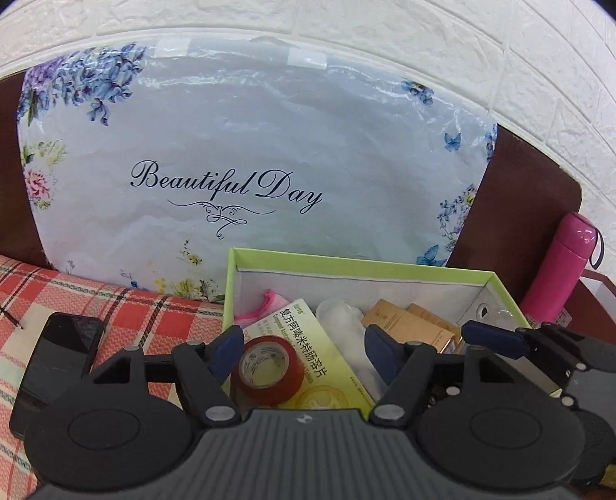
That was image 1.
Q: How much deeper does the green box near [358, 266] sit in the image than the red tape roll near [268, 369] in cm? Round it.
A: 6cm
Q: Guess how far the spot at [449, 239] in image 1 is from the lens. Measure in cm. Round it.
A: 27cm
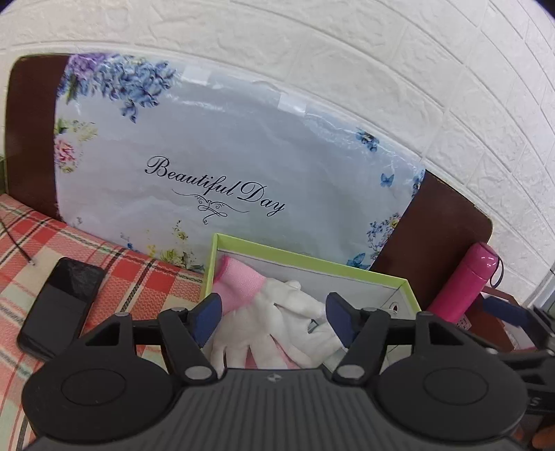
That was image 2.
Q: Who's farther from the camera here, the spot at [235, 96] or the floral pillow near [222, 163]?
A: The floral pillow near [222, 163]
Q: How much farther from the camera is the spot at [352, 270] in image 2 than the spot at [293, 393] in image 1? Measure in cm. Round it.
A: 15cm
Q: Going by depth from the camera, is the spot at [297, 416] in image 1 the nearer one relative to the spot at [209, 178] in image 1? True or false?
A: True
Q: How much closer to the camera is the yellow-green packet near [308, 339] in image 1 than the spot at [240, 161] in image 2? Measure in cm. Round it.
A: 7cm
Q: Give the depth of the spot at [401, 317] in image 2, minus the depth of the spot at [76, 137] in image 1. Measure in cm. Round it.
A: 14cm
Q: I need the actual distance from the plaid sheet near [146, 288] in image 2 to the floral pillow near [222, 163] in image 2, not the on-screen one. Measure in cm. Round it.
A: 18cm
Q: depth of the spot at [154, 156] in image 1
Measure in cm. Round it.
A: 21cm
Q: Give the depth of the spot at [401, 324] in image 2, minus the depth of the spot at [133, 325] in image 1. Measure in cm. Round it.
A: -15cm
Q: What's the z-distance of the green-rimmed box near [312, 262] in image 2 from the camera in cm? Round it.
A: 31cm
